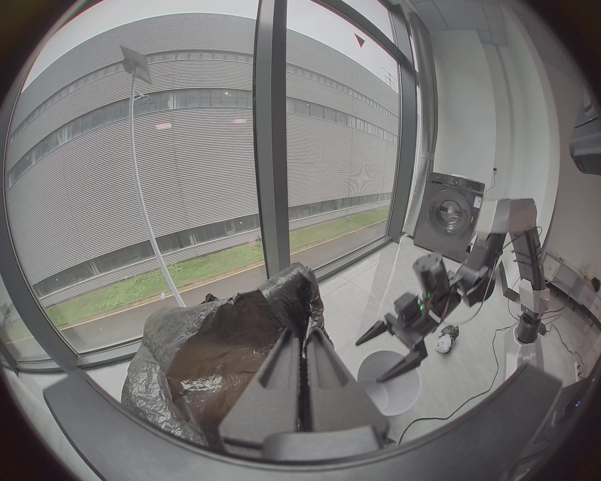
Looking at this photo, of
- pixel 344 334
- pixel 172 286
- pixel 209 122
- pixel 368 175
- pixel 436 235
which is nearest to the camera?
pixel 209 122

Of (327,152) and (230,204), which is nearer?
(230,204)

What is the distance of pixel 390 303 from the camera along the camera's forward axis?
945 mm

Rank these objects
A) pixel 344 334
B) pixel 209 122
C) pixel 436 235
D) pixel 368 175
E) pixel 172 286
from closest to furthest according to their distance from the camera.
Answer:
pixel 209 122
pixel 172 286
pixel 344 334
pixel 368 175
pixel 436 235

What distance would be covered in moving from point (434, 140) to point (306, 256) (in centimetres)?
190.5

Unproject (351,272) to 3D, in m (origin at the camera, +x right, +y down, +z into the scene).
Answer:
(0.402, 0.253, 1.262)

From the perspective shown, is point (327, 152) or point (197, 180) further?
point (327, 152)

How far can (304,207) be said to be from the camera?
2.945 feet

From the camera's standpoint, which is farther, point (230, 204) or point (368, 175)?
point (368, 175)

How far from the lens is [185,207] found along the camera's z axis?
0.556 metres

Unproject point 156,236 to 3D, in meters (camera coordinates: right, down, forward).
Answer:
(-0.582, -0.018, 0.517)

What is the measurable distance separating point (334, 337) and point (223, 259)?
689 millimetres

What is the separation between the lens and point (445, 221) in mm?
1346

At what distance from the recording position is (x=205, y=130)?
48.5 centimetres

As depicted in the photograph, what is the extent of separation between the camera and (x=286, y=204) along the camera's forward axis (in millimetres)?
704

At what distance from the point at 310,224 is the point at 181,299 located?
81.0cm

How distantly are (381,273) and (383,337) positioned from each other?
60.0cm

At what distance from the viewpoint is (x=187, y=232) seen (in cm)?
59.5

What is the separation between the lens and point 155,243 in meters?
0.522

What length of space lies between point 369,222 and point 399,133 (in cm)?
97.0

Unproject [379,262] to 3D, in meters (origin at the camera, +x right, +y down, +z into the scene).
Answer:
(0.703, 0.199, 1.371)

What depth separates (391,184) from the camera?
149.3cm

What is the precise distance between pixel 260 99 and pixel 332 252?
106.2 centimetres
